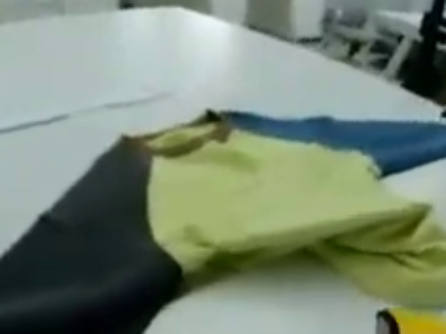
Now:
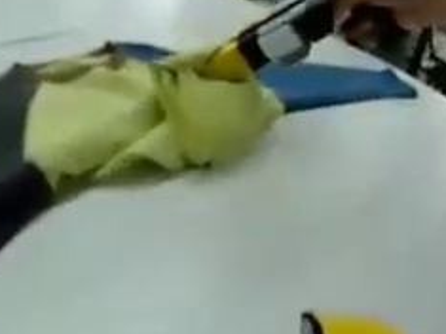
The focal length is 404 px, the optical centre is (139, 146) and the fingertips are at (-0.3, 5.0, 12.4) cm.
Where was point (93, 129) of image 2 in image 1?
[217, 210]
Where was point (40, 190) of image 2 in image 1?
[177, 278]
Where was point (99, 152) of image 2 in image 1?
[230, 237]
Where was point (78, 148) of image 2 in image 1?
[206, 232]
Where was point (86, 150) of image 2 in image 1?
[213, 234]
